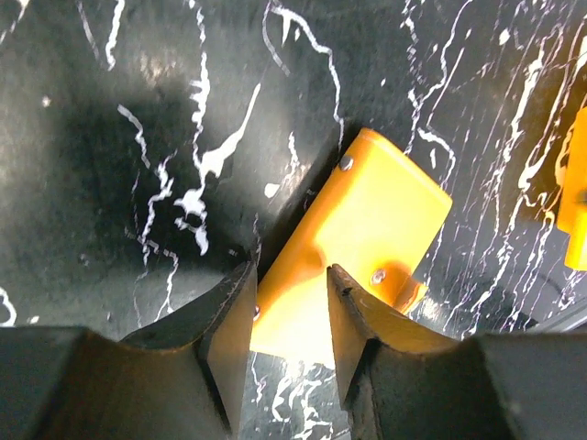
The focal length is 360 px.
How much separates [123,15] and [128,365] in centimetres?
9.3

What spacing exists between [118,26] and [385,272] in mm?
144

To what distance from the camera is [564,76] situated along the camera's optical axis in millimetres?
207

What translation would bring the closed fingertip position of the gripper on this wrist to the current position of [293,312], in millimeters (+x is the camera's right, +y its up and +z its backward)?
(1, -19, -7)

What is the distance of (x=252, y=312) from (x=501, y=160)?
172 mm

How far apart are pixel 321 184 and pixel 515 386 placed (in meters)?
0.12

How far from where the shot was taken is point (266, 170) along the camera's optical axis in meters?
0.14

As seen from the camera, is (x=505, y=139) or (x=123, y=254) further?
(x=505, y=139)

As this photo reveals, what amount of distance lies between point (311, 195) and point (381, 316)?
0.242 feet

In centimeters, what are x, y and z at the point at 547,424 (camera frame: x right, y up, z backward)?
(2.1, -1.7, -2.9)

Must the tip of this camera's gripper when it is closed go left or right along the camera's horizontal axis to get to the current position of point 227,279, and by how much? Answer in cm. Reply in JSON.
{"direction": "left", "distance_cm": 2.1}

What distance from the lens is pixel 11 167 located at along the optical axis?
9.7 centimetres

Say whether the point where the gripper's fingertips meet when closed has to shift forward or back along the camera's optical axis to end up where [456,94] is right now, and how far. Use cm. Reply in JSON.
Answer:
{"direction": "forward", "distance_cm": 2.0}

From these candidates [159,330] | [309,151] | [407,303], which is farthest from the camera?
[407,303]

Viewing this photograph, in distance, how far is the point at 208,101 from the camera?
115 mm

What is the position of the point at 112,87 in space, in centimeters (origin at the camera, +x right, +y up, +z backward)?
(-5.2, 3.9, -10.0)

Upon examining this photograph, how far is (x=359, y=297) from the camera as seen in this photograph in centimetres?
10.3

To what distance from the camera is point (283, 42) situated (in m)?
0.12

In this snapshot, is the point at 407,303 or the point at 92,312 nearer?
the point at 92,312

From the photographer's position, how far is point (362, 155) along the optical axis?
0.465ft

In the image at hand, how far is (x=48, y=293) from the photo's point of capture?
4.53 inches

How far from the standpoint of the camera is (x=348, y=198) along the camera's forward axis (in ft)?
0.47

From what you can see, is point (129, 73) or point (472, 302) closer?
point (129, 73)

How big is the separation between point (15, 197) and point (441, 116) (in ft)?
0.56

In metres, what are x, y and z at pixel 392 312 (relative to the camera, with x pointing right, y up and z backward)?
(0.025, -0.023, -0.092)

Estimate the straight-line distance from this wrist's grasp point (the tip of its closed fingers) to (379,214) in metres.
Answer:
0.05

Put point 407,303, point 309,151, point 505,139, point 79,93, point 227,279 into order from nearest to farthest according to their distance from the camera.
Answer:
point 79,93 < point 227,279 < point 309,151 < point 407,303 < point 505,139
